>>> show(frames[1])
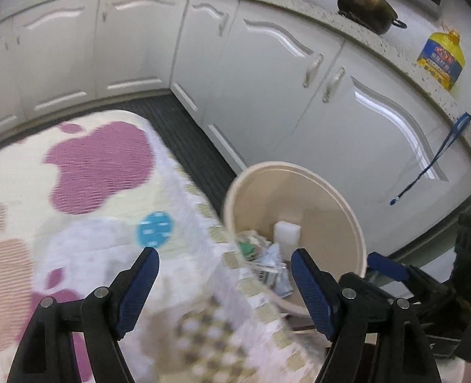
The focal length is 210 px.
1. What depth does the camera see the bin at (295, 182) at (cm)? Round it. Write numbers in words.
Forty centimetres
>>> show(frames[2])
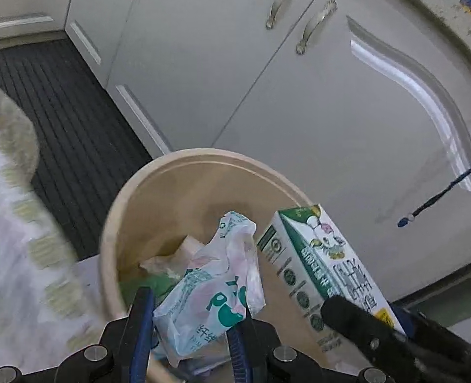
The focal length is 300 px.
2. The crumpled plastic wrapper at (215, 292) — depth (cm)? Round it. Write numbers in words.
Ten centimetres
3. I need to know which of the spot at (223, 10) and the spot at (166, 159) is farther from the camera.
The spot at (223, 10)
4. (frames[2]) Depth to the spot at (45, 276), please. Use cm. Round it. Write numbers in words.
Eleven centimetres
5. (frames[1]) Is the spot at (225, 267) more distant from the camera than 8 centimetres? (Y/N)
Y
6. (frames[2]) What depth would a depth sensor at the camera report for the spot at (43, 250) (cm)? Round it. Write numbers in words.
Twelve centimetres
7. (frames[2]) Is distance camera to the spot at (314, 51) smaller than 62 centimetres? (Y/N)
Y
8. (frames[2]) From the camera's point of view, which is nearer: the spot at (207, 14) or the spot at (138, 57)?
The spot at (207, 14)
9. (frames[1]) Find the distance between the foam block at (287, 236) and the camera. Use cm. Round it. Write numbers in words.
Forty-six centimetres
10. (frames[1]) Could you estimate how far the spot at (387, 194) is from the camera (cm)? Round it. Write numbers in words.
Forty centimetres
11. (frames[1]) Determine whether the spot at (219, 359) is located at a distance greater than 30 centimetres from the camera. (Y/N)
N
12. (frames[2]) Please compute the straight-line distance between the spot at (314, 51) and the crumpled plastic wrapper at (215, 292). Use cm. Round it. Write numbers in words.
Forty-four centimetres
